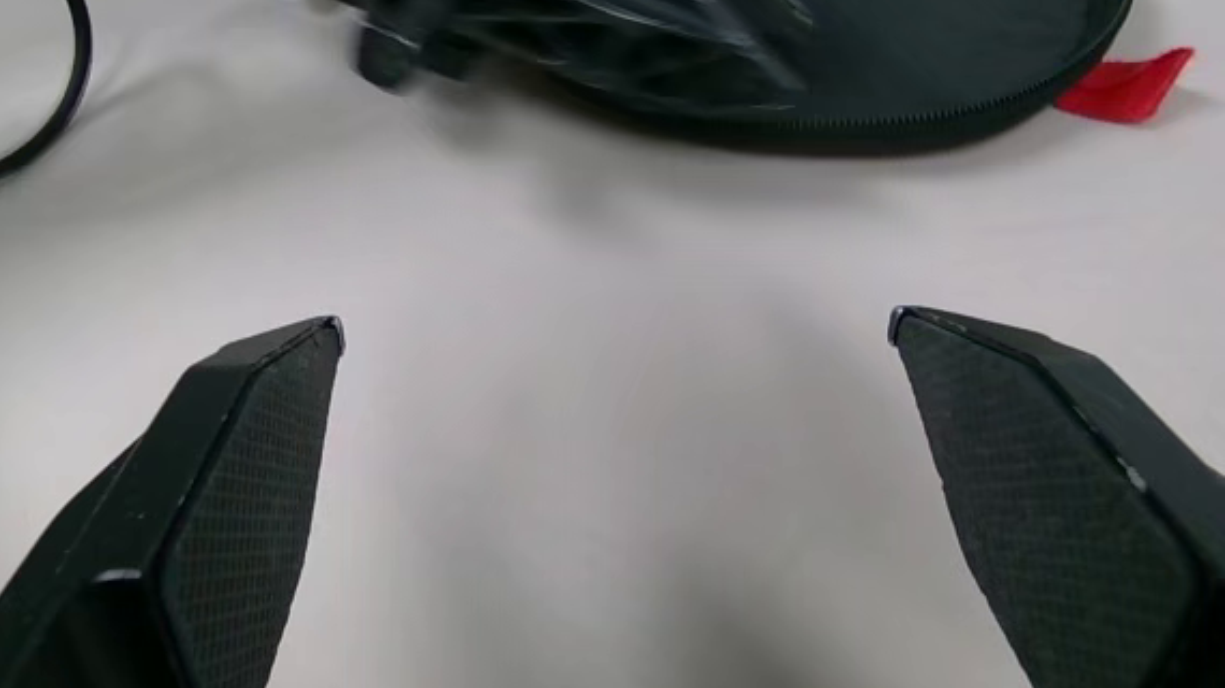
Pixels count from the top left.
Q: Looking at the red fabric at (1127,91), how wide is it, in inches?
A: 0.6 inches
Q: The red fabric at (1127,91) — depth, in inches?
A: 8.6 inches
